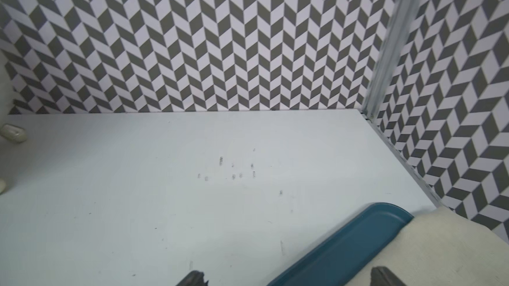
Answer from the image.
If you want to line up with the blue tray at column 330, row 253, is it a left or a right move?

right

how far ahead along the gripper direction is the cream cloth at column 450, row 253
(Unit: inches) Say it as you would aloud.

three inches

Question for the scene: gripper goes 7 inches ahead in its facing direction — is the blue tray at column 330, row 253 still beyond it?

nope

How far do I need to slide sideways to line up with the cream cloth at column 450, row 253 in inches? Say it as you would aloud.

right by seven inches

